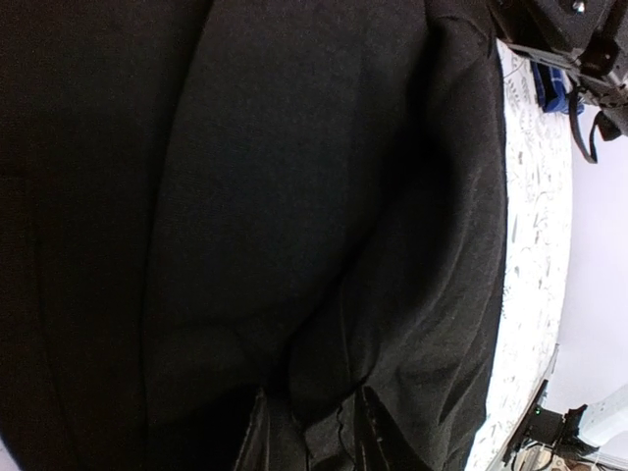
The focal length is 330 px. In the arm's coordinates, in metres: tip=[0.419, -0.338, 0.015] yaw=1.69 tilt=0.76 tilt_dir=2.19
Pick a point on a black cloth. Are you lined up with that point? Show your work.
Black cloth: pixel (253, 190)
Where the gripper would land if it went straight down: (312, 400)
Offset right in the image ≈ -0.018 m
Offset up in the image ≈ 0.063 m
Image right, in the arm's axes = (cos(yaw), sin(yaw)) = (cos(1.69), sin(1.69)) = (-0.119, 0.993)
Image up, in the arm's axes = (-sin(yaw), cos(yaw)) = (-0.993, -0.119)
Move = offset right × image right + offset up × image up = -0.018 × (-0.119, 0.993) + 0.063 × (-0.993, -0.119) = (-0.060, -0.025) m
Goal = tip + move = (0.419, -0.338) + (-0.060, -0.025) = (0.359, -0.363) m
Distance to move = √((-0.060)² + (-0.025)²) = 0.065 m
Lined up (within 0.02 m)? 0.065 ≥ 0.02, so no
